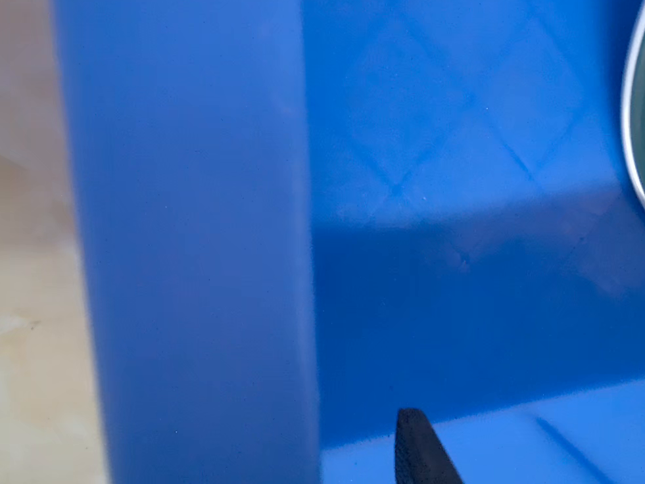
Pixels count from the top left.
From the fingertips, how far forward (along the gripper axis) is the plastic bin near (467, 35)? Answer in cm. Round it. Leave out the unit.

8

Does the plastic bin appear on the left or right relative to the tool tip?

right

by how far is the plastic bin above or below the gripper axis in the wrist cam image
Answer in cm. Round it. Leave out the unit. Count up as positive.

7

